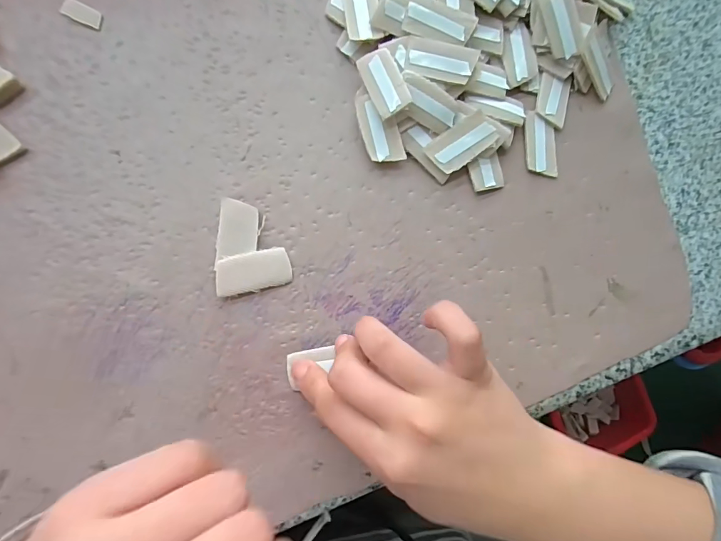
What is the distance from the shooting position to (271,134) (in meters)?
0.263

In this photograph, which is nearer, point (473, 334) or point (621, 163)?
point (473, 334)

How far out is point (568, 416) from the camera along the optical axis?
96.4 cm

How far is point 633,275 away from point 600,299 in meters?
0.029

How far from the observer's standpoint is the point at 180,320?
0.252m

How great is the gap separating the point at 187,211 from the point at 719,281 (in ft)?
1.191

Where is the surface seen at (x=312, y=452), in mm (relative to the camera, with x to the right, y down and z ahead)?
(-27, 110, 250)

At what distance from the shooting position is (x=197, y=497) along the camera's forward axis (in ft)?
0.466

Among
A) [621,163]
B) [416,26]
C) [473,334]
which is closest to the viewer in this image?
[473,334]

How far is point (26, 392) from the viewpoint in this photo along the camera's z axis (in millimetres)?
246

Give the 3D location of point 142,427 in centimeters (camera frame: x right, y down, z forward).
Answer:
(-12.5, 9.2, 24.9)

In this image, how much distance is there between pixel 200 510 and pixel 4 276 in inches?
7.73

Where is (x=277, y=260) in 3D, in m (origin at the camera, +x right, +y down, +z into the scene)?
(-0.049, -0.006, 0.254)

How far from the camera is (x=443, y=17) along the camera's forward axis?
0.809 feet

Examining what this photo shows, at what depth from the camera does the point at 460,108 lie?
0.251 m

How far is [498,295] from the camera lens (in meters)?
0.264

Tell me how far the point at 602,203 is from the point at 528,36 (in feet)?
0.403

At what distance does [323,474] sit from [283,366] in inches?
2.72

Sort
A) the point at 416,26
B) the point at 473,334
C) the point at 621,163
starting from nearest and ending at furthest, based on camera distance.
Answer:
the point at 473,334
the point at 416,26
the point at 621,163

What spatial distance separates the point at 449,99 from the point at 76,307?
25.2 cm

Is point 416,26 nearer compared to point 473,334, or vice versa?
point 473,334

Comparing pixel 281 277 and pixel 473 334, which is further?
pixel 281 277

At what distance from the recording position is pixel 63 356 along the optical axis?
0.249m
